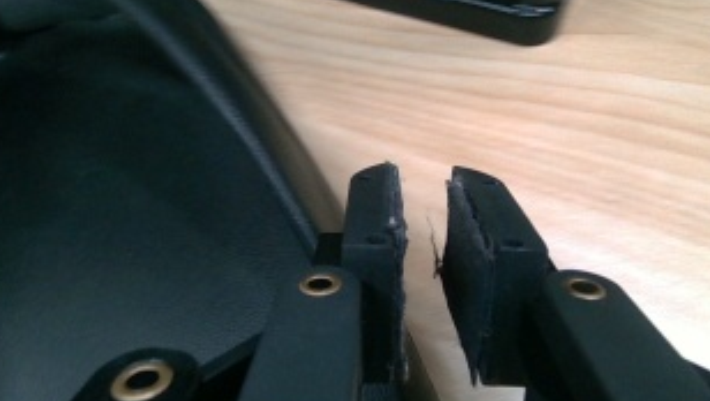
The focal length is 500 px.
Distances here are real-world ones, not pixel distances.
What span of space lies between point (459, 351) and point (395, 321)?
4.8 cm

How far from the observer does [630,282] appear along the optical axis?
12.7 cm

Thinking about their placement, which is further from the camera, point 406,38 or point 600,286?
point 406,38

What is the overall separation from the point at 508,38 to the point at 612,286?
13.2 cm

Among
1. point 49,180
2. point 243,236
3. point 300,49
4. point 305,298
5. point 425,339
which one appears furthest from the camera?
point 300,49

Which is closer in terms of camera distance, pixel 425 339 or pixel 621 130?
pixel 425 339

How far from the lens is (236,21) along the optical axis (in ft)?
0.671

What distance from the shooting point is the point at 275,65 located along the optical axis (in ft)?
0.615

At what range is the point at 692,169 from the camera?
0.473ft

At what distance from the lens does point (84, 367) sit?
11.8cm

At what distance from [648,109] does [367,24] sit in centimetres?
10.6

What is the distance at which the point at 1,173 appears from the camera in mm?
175

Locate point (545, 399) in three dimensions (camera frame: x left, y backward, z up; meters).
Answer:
(-0.027, -0.071, -0.029)

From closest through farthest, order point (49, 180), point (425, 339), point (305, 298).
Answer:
1. point (305, 298)
2. point (425, 339)
3. point (49, 180)

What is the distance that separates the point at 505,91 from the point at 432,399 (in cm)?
10.6

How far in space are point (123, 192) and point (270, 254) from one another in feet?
0.203

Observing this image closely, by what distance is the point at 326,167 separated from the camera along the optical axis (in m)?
0.158

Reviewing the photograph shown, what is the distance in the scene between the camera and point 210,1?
214mm

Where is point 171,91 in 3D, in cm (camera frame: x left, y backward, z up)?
(6.5, -17.9, 3.9)

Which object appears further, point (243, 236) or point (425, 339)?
point (243, 236)

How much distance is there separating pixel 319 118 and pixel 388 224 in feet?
0.315

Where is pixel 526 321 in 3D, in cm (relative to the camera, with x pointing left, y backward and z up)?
(-2.6, -7.5, -1.8)

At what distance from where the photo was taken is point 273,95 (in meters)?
0.179
